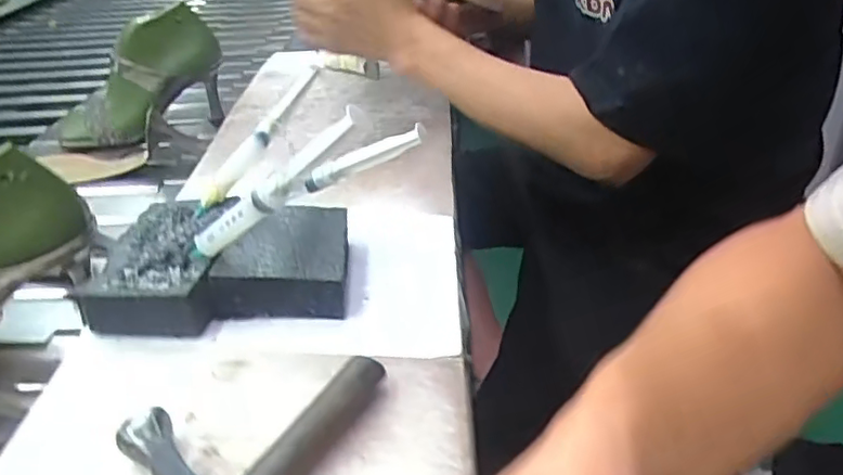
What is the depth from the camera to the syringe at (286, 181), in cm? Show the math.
Opposite edges: (194, 255), (361, 113)
True size across the view ≈ 13.4 cm
Size in pixels = √((361 − 194)² + (255 − 113)²) = 219 px
Focal length ≈ 660 px
Depth = focal length × true size / size in pixels = 660 × 13.4 / 219 = 40.4 cm
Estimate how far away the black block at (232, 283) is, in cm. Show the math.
Opposite edges: (74, 290), (346, 271)
True size across the view ≈ 19.5 cm
Size in pixels = √((346 − 74)² + (290 − 271)²) = 273 px
Depth = focal length × true size / size in pixels = 660 × 19.5 / 273 = 47.1 cm
